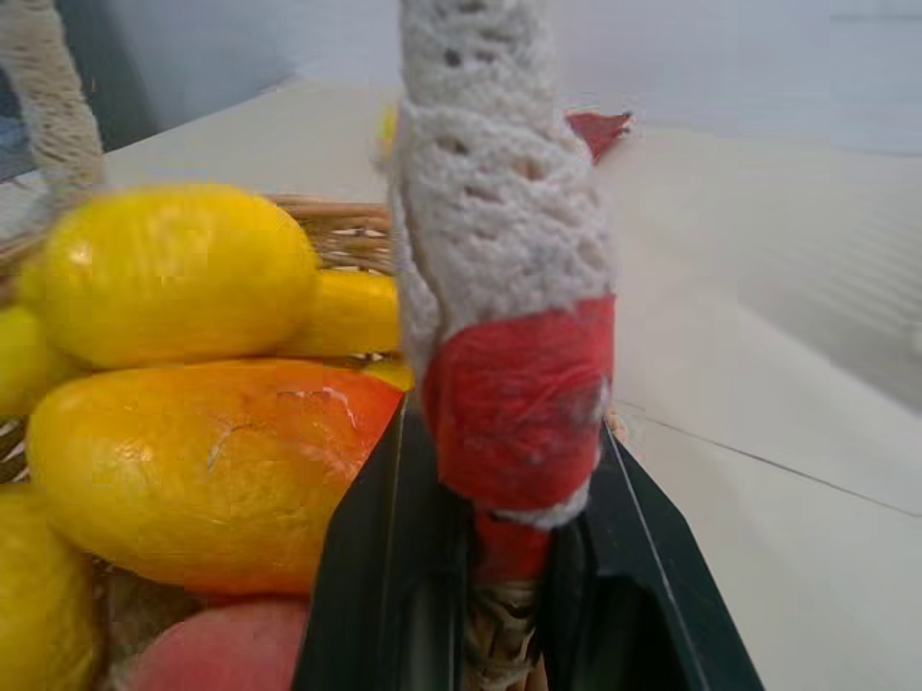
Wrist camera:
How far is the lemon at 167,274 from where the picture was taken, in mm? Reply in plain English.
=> The camera sees the lemon at 167,274 at a depth of 138 mm.
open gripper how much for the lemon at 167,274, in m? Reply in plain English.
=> A grasp on the lemon at 167,274 requires a jaw opening of about 0.046 m.
